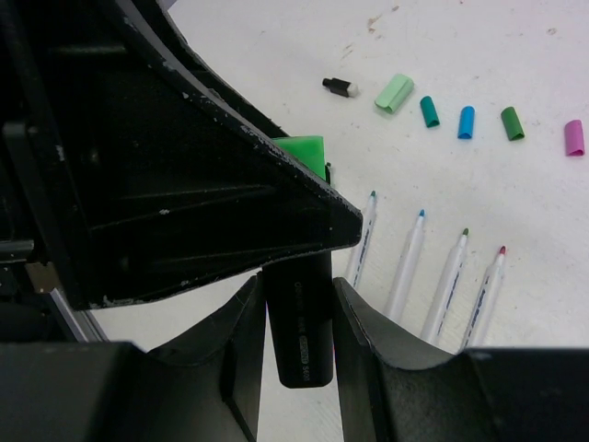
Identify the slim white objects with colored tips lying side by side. uncapped felt-tip pens
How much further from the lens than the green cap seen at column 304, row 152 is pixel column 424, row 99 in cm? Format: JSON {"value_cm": 23.9}
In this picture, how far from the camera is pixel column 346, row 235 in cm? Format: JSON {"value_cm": 11.7}
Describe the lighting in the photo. dim, somewhat gray
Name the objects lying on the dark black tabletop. The tabletop is white or light gray rather than black, and it has pens and caps on it.
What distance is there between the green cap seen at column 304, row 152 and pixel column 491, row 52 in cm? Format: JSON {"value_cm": 34.6}
